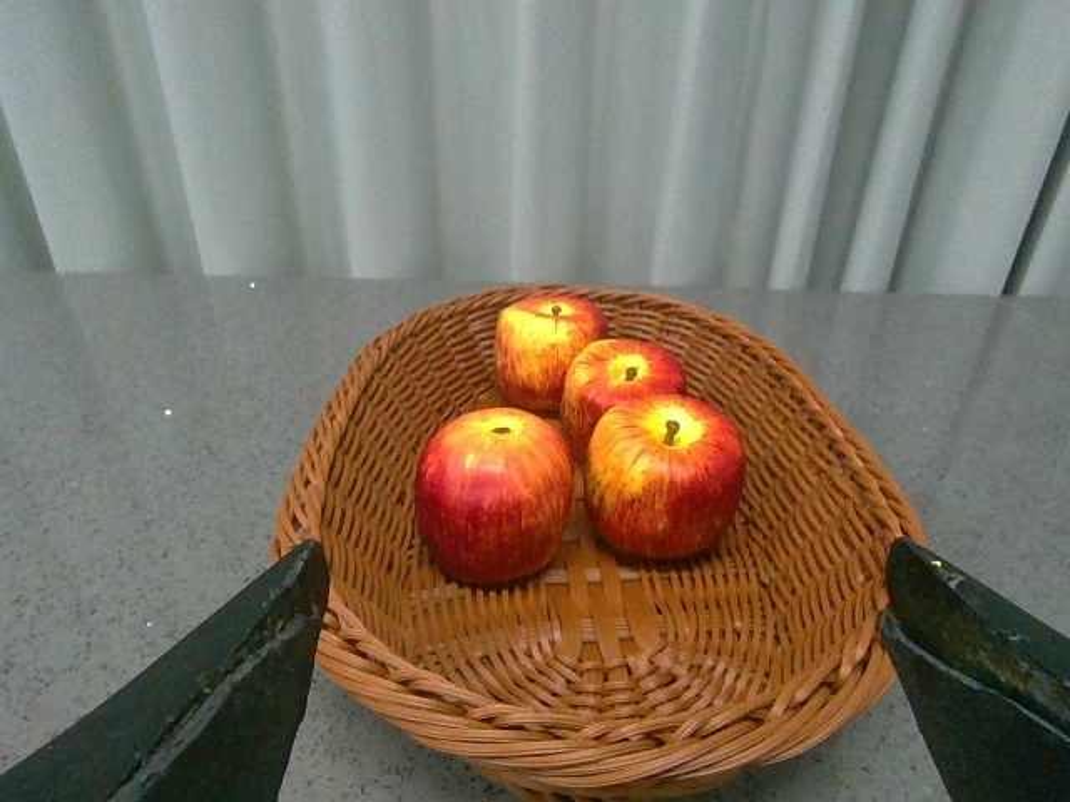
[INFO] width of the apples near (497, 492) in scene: 0.063m
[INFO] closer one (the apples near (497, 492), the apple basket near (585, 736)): the apple basket
